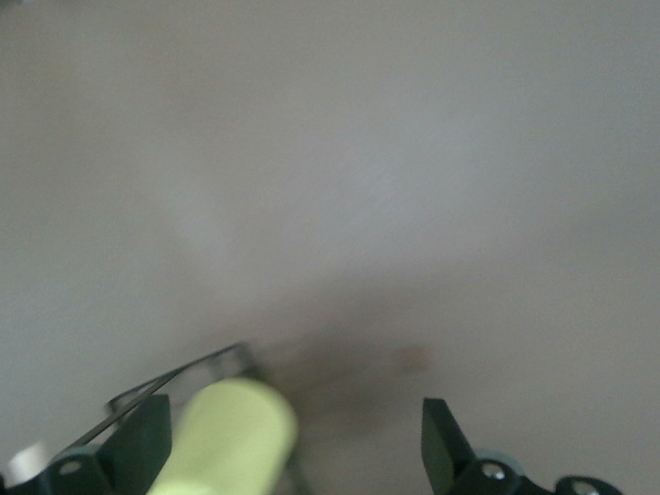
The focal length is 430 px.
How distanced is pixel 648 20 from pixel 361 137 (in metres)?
0.25

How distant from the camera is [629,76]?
0.35 m

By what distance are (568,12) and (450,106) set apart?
0.12 m

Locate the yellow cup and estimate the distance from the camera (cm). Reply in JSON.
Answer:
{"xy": [226, 449], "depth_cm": 23.1}

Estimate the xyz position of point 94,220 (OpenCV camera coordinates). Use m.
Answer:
(-0.213, -0.024, 0.385)

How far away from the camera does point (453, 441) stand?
118mm

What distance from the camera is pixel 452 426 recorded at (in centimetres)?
12.6

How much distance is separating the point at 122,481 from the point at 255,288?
26.2 centimetres

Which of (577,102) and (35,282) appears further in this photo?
(35,282)

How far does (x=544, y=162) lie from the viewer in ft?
1.17

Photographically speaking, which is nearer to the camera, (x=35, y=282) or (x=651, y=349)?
(x=651, y=349)

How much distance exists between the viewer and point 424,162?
1.193 feet

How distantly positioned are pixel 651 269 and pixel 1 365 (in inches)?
22.82

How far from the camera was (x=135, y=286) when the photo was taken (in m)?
0.38

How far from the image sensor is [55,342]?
0.39m

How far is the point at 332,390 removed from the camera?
372 millimetres

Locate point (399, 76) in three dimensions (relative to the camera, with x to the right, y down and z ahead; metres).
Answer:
(0.059, -0.145, 0.364)
